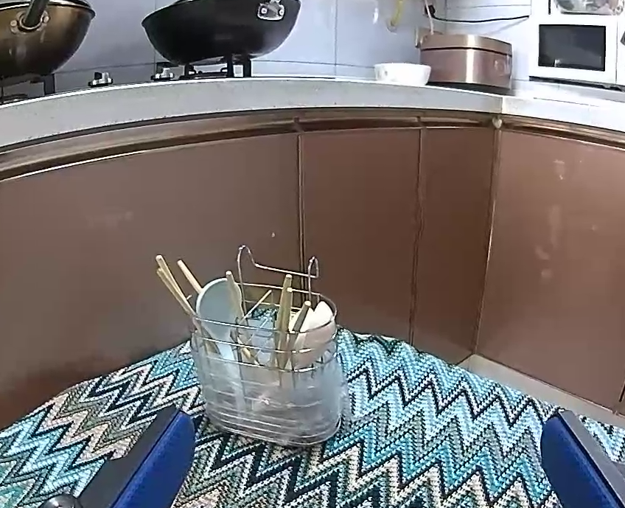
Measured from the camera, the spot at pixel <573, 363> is 0.985 meters away.
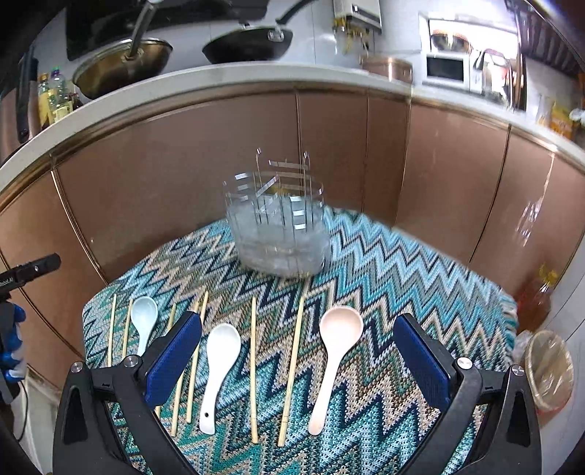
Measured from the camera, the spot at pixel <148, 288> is 0.325 meters away.
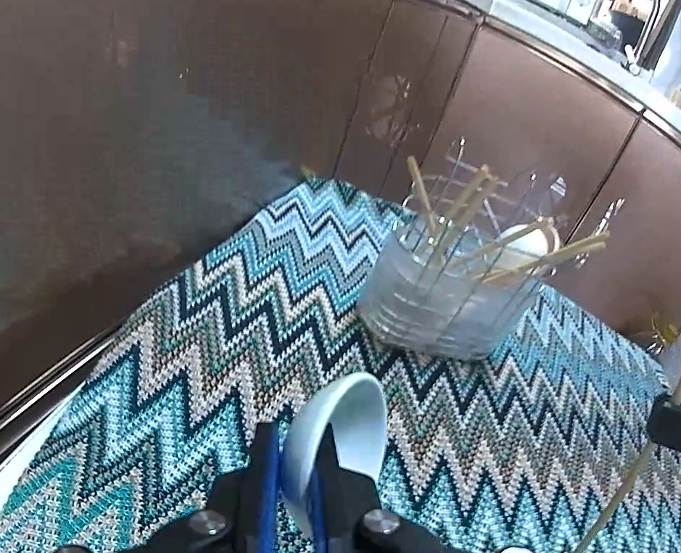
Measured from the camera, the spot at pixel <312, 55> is 0.404 meters away.
